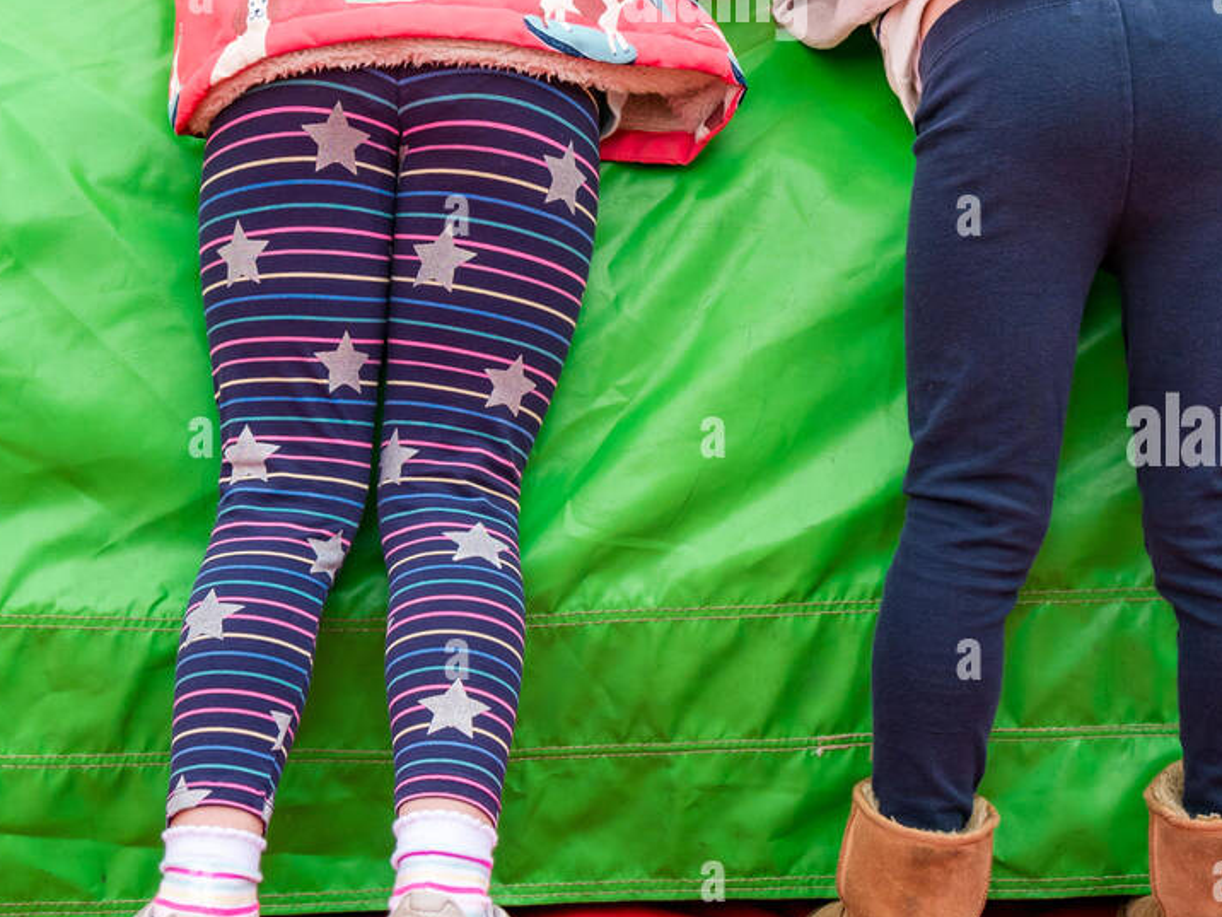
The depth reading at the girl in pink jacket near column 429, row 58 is 2.04m.
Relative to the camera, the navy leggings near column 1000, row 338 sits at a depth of 2.02m.
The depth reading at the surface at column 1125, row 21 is 2.04m.
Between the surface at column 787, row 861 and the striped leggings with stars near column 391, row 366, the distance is 0.41m.
